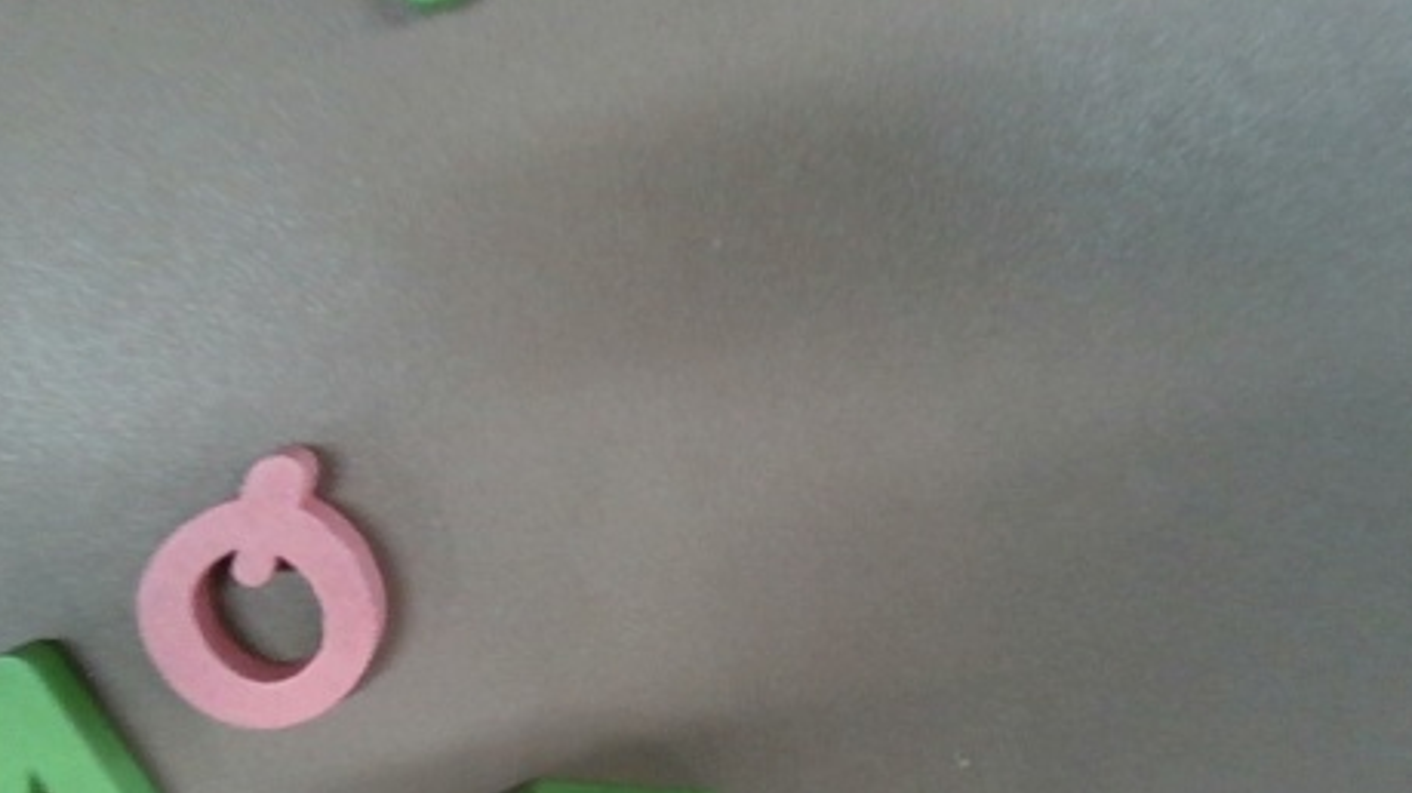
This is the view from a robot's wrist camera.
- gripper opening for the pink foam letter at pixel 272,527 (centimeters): 3.4
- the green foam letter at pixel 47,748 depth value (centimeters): 16.9
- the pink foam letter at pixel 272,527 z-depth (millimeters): 161
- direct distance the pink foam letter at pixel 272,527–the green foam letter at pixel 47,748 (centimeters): 4.7
